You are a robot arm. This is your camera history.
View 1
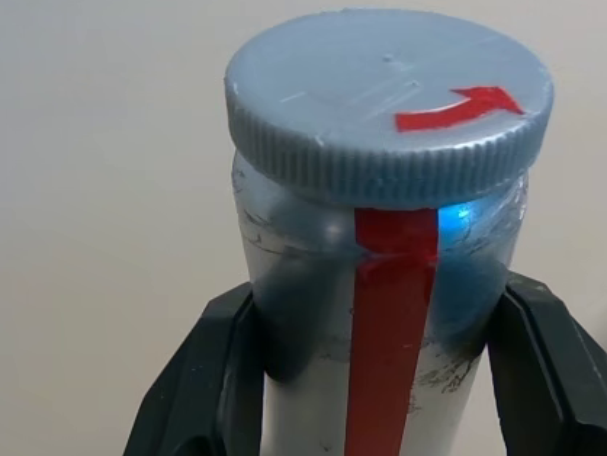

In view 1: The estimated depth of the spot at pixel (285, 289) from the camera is 9.5 centimeters.
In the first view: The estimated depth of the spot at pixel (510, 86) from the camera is 8.5 centimeters.
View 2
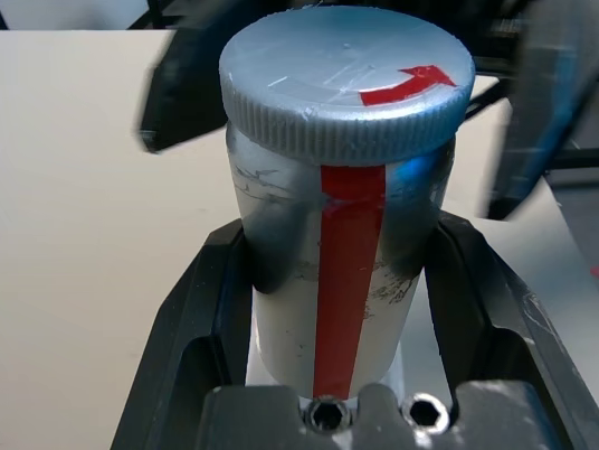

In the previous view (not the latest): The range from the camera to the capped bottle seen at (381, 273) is 8.6 centimeters.
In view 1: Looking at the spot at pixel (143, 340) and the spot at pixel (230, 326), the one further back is the spot at pixel (143, 340).
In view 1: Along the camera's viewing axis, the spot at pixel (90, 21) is 48.4 centimeters out.
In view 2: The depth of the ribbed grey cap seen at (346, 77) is 8.3 centimeters.
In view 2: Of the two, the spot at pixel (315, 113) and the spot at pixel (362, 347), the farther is the spot at pixel (362, 347).
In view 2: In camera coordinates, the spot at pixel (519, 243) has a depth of 30.8 centimeters.
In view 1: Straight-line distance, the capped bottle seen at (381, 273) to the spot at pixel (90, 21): 47.1 centimeters.
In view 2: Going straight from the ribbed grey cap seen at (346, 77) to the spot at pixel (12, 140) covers 42.8 centimeters.
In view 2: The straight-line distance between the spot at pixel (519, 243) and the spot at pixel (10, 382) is 32.4 centimeters.
